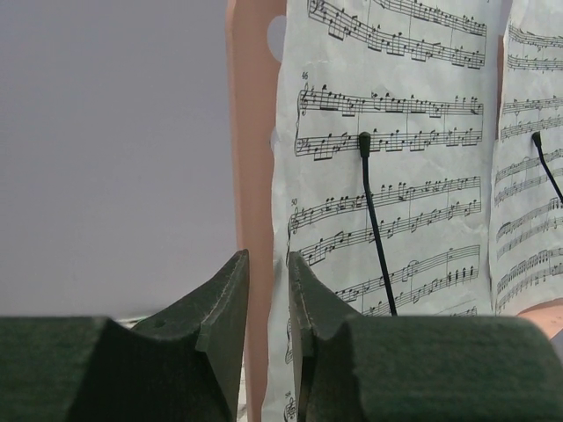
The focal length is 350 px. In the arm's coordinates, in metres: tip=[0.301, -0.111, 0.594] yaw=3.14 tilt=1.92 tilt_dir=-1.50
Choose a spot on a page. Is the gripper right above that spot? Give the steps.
Page: at (401, 70)
Spot straight below the gripper: (268, 258)
Offset right in the image ≈ 0.056 m
Offset up in the image ≈ 0.082 m
Image right, in the arm's axes = (cos(yaw), sin(yaw)) = (cos(3.14), sin(3.14)) = (-1.000, 0.002)
Image up, in the arm's axes = (-sin(yaw), cos(yaw)) = (-0.002, -1.000)
Move = offset right × image right + offset up × image up = 0.056 × (-1.000, 0.002) + 0.082 × (-0.002, -1.000) = (-0.056, -0.082) m
Goal = tip + move = (0.301, -0.111) + (-0.056, -0.082) = (0.245, -0.193) m
Length of the move = √((-0.056)² + (-0.082)²) = 0.099 m
Lined up (within 0.02 m)? 0.099 ≥ 0.02, so no
